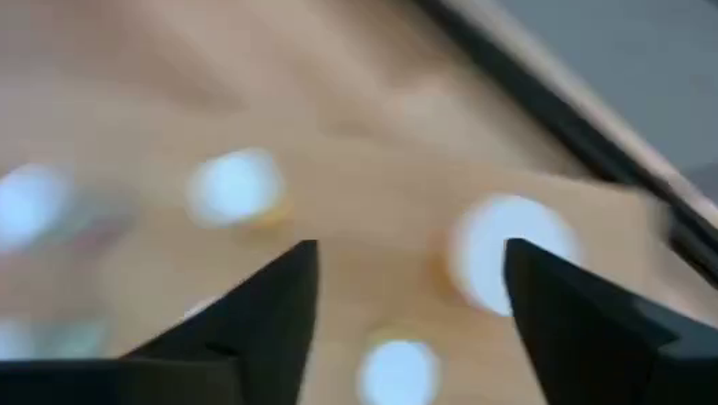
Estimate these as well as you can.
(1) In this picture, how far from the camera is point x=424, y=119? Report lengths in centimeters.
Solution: about 28 centimeters
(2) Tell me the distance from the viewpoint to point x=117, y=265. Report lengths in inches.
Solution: about 9 inches
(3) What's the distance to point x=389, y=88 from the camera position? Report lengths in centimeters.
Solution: about 28 centimeters
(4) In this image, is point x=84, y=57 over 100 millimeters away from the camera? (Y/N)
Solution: Y
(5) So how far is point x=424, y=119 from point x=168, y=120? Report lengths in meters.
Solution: about 0.15 meters
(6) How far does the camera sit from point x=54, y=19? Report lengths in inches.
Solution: about 11 inches
